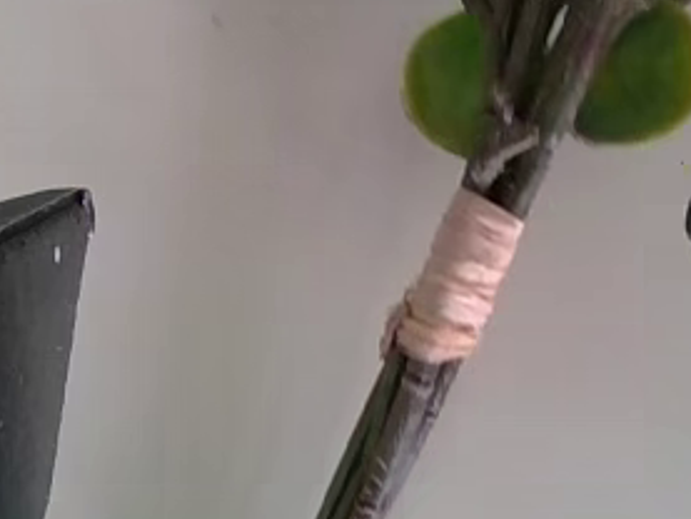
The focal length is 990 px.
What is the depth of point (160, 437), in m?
0.172
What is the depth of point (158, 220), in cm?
17.5
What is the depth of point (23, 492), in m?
0.081
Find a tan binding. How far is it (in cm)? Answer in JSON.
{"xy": [455, 273], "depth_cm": 14.7}
